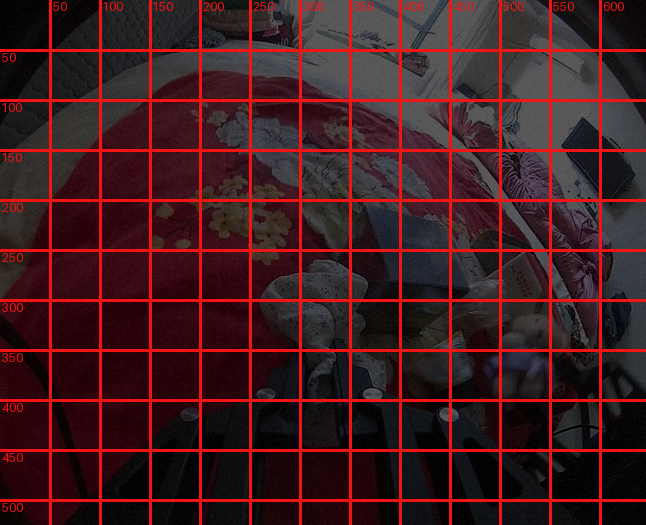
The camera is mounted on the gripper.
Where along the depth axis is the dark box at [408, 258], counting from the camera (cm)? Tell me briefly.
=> 15.6 centimetres, roughly.
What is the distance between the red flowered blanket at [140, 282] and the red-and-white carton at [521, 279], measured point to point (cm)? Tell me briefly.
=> About 32.7 centimetres, straight-line.
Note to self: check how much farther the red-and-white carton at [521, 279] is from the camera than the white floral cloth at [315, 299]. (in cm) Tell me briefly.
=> Around 7.1 centimetres deeper.
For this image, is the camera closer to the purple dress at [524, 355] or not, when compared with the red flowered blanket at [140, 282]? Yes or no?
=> No
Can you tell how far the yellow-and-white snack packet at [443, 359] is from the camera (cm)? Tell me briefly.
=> Somewhere near 16.8 centimetres.
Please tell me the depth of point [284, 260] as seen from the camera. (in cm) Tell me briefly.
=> 19.0 centimetres, roughly.
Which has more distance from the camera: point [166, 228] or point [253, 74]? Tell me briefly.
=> That would be point [253, 74].
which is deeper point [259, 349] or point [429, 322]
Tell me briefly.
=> Point [429, 322] is the more distant one.
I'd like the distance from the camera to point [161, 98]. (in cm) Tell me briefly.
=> It's roughly 24.3 centimetres from the lens.
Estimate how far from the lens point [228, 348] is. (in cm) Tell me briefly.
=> Looks like 13.7 centimetres.
